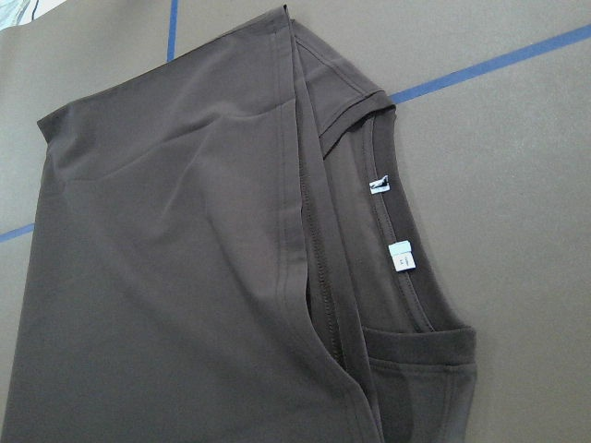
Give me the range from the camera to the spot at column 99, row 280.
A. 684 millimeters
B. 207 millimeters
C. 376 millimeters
C
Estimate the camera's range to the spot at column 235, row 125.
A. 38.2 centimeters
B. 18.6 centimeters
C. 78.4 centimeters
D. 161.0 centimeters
A
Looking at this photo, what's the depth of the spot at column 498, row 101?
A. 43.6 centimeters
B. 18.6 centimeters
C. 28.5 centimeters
C
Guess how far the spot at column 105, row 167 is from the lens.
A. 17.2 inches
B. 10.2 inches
A
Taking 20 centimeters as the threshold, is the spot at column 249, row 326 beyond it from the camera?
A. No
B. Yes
B
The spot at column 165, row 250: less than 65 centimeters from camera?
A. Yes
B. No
A
